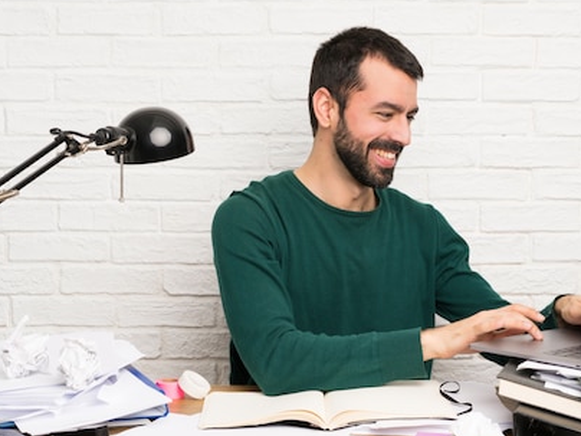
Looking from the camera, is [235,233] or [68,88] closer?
[235,233]

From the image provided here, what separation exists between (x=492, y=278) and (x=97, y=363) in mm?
1194

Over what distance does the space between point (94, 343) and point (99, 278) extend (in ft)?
2.78

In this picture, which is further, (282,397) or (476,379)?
(476,379)

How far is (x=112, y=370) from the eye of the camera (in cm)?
164

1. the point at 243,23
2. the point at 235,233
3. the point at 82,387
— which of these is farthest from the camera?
the point at 243,23

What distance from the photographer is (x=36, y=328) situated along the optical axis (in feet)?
8.26

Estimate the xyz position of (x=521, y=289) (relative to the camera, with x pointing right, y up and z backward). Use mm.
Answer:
(572, -178, -2491)

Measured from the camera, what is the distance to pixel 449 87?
244 centimetres

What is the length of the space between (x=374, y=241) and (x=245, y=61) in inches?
22.1

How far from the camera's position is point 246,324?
184 centimetres

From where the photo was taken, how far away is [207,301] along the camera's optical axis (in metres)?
2.51

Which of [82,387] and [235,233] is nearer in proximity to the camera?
[82,387]

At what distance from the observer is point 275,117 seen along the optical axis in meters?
2.46

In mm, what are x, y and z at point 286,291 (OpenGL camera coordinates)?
(-7, -150, -2074)

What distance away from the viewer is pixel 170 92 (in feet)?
8.05

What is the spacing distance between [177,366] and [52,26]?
88cm

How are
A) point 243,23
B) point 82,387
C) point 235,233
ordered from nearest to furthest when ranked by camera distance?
1. point 82,387
2. point 235,233
3. point 243,23

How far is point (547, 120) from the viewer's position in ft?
8.05

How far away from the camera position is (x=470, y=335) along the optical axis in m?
1.70

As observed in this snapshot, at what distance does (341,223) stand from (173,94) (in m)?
0.56

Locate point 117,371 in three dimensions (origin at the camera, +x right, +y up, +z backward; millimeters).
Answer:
(-285, -254, -1676)

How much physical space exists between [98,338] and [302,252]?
0.53m
